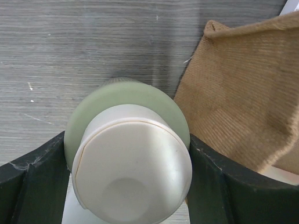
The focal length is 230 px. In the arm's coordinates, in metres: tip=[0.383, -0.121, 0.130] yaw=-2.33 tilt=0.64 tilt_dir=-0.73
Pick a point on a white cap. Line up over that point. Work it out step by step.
White cap: pixel (128, 166)
Going straight down, the gripper lands at: (126, 137)
Offset right in the picture ≈ 0.002 m
Offset up in the picture ≈ 0.006 m, ignoring height (the point only appears below the landing spot because of the viewpoint)
Picture right, in the arm's axes = (cos(yaw), sin(yaw)) = (cos(-2.33), sin(-2.33)) = (-0.688, -0.725)
Picture up, in the arm's axes = (-sin(yaw), cos(yaw)) = (0.725, -0.688)
Move = offset right × picture right + offset up × picture up = 0.002 × (-0.688, -0.725) + 0.006 × (0.725, -0.688) = (0.003, -0.006) m
New position = tip + move = (0.383, -0.121) + (0.003, -0.006) = (0.386, -0.127) m
Length of the move = √(0.003² + (-0.006)²) = 0.007 m
Lined up to begin with (within 0.02 m)? 0.007 < 0.02, so yes
